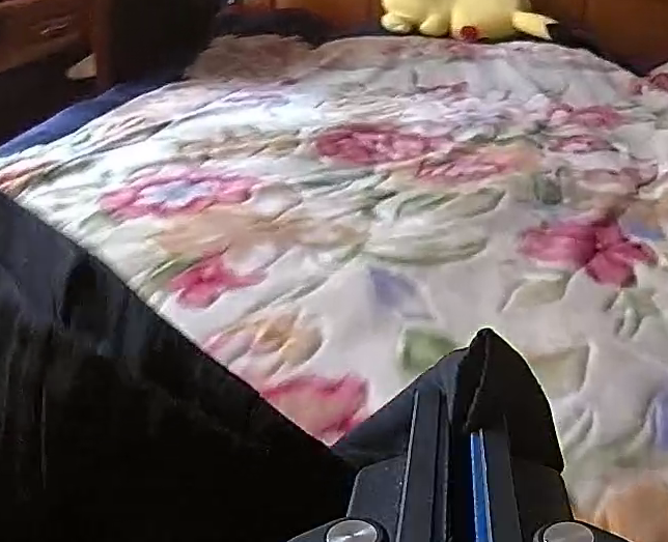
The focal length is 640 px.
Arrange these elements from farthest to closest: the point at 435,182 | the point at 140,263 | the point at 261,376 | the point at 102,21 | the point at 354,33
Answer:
the point at 354,33 > the point at 102,21 > the point at 435,182 > the point at 140,263 > the point at 261,376

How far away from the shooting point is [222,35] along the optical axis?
5.194ft

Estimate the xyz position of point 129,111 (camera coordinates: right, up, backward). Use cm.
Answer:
(-37.1, 27.4, -108.0)

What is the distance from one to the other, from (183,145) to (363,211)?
36.3 cm

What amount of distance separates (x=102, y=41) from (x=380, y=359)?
1.120 metres

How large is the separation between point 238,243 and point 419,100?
26.94 inches

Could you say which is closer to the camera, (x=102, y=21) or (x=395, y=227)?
(x=395, y=227)

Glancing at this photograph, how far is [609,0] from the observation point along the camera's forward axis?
1.480 m

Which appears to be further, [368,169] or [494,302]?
[368,169]

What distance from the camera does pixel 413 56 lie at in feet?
4.565

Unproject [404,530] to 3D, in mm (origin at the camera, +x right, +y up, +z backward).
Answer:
(9, -36, -85)

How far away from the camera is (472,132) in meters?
0.932

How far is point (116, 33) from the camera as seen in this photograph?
127.3 centimetres

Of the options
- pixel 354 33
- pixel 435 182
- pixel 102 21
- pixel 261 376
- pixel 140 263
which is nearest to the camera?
pixel 261 376

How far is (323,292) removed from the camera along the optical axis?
507 mm

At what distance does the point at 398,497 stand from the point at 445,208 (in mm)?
570

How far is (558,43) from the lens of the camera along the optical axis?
1.359 metres

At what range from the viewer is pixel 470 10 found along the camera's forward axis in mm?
1423

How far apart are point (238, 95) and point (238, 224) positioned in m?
0.617

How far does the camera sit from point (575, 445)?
1.119 feet

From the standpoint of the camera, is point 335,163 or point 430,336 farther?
point 335,163

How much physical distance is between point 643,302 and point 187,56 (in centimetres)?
128.2

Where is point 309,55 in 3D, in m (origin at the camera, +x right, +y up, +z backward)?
(-0.068, 0.498, -1.447)
